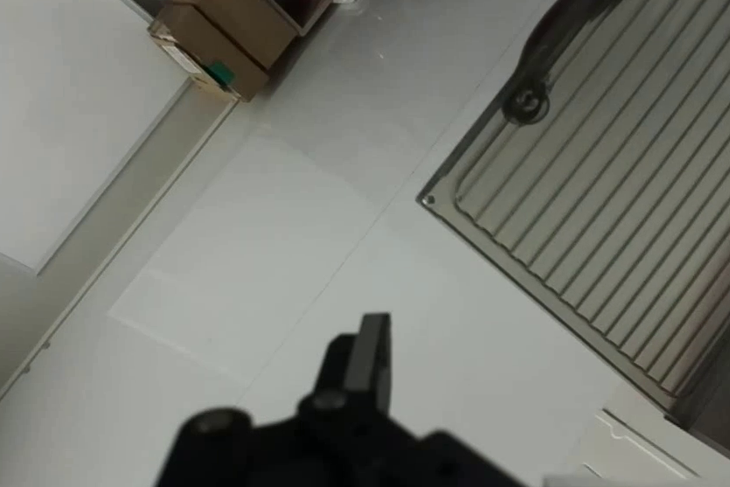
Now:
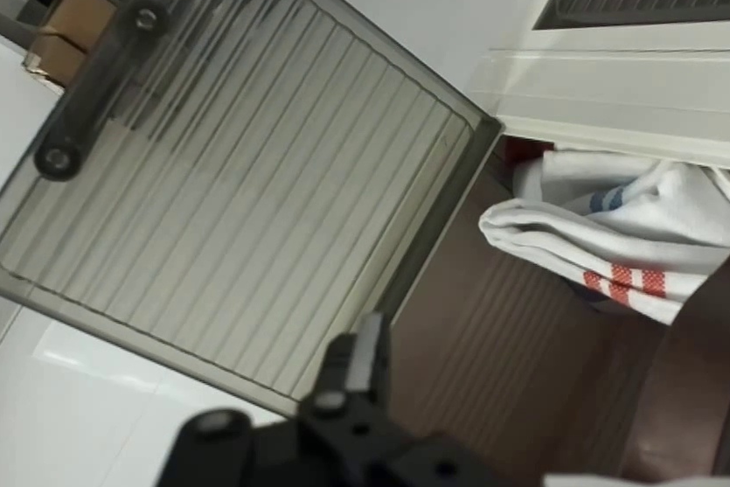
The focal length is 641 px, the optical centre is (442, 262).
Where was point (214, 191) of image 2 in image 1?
[633, 157]
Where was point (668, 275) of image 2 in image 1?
out of view
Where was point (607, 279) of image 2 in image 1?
out of view
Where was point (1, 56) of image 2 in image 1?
[127, 20]
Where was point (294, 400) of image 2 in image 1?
[656, 382]
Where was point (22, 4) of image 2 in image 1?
out of view
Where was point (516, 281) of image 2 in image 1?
out of view
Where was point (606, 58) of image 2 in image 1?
out of view
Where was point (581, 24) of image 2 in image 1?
out of view
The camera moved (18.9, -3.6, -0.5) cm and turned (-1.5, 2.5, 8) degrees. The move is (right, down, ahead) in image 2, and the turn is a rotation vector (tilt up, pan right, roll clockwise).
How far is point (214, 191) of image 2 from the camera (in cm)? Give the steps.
Match in image 1: (633, 157)
Lens distortion: small
With the camera's turn undone = (633, 157) rotated by (1.5, -2.5, -8) degrees = (586, 118)
Parallax in x = 586 − 214 = 372 px
Pixels from centre = 586 − 442 = 144 px
Depth = (focal length × move right − pixels from centre × move ahead) / parallax = (641 × 18.9 − 144 × (-0.5)) / 372 = (12114.9 − (-72)) / 372 = 12186.9 / 372 = 32.8 cm
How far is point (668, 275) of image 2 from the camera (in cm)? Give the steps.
Match in image 1: out of view, so can't triangulate
Depth ≈ 28.2 cm
